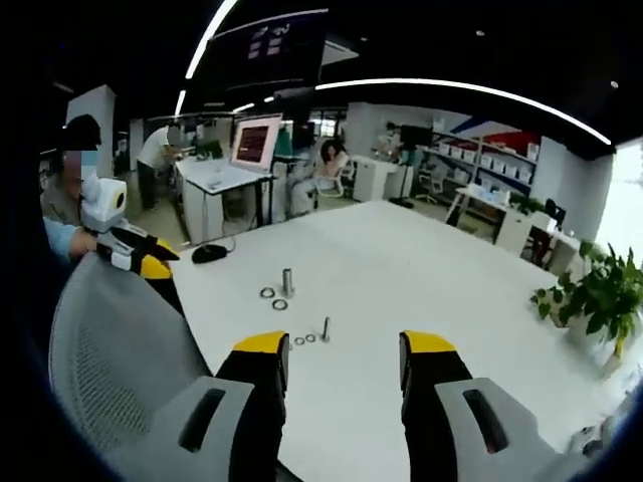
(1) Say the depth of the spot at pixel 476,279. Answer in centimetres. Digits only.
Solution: 60
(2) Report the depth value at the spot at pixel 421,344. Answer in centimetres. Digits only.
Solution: 8
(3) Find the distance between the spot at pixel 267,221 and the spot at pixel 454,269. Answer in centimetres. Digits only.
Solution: 195
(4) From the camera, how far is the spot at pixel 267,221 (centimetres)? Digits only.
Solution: 219
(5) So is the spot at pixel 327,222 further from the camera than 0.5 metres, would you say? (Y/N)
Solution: Y
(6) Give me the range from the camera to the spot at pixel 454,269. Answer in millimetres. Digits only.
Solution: 652
